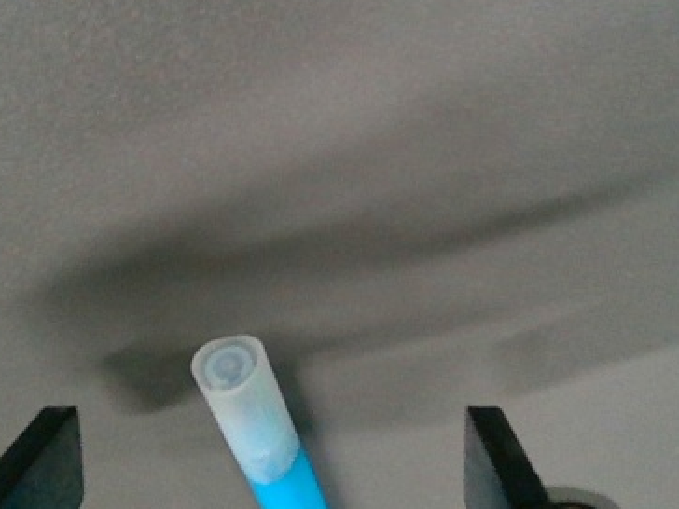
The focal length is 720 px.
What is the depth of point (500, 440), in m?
0.132
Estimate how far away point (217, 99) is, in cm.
11.1
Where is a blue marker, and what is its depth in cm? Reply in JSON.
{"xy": [232, 368], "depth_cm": 14.4}
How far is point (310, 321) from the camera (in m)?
0.144
